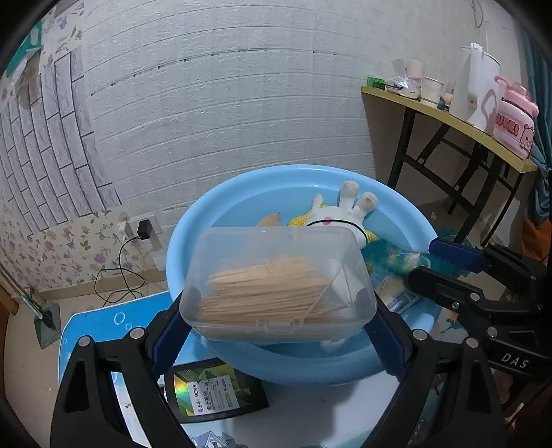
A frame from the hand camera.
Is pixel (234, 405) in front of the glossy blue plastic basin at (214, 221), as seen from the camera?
yes
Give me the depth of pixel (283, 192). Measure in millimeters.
about 275 millimeters
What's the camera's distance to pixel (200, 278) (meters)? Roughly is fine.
about 0.10 meters
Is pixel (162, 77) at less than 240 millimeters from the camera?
no
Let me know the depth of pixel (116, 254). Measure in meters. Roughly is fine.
about 0.71 meters
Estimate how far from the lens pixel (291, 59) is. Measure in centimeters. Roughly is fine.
about 47 centimeters
